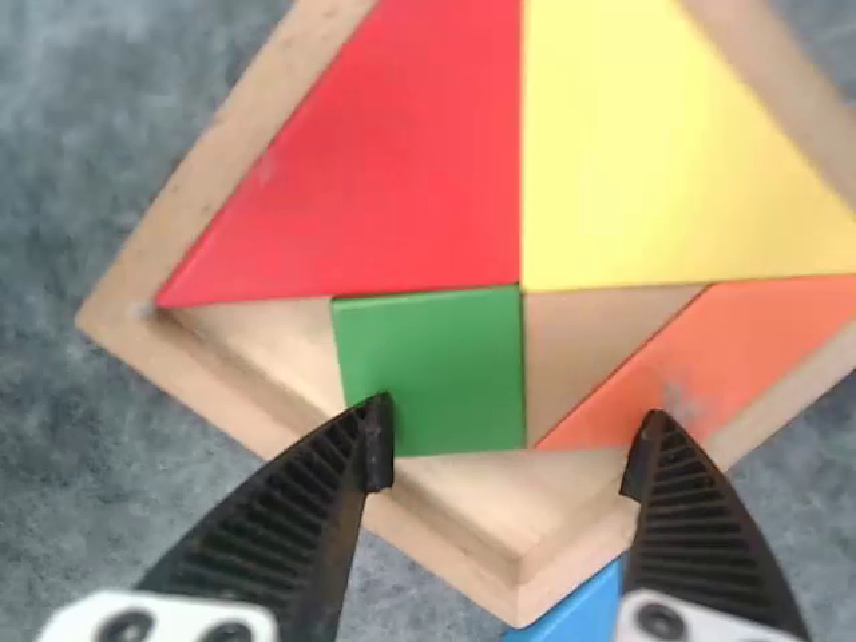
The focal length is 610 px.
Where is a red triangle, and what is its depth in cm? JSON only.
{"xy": [373, 186], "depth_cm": 11.2}
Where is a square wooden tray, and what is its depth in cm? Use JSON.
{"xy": [254, 403], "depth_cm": 12.8}
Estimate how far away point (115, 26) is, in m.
0.114
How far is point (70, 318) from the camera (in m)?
0.135
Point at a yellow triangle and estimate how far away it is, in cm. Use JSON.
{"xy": [656, 162], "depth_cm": 11.0}
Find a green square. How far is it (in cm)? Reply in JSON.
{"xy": [435, 369], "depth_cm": 12.8}
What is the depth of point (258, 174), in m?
0.112
